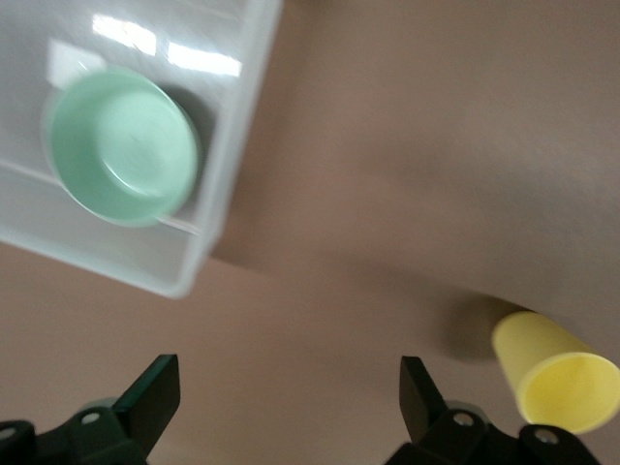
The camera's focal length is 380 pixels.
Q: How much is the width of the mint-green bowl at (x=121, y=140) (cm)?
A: 12.5 cm
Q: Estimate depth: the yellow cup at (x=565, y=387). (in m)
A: 0.329 m
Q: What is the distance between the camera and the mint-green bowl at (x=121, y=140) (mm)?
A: 338 mm
